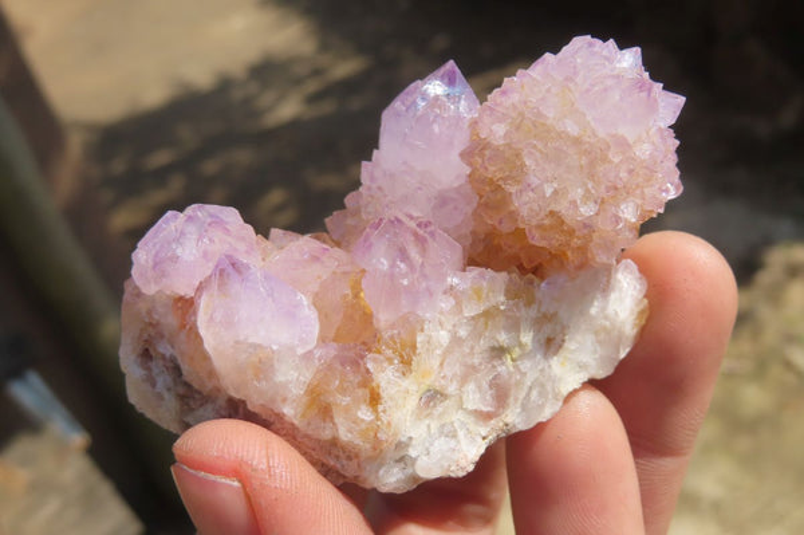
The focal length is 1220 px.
From the viewpoint of this photo, the amethyst cluster rosette at x=422, y=275 is 152mm away.
The camera sees pixel x=524, y=95 at a depth of 155mm.
Looking through the camera, pixel x=635, y=113 is about 153mm away.
The distance of pixel x=697, y=400 from the amethyst cluster rosette at x=422, y=275 is about 54mm.
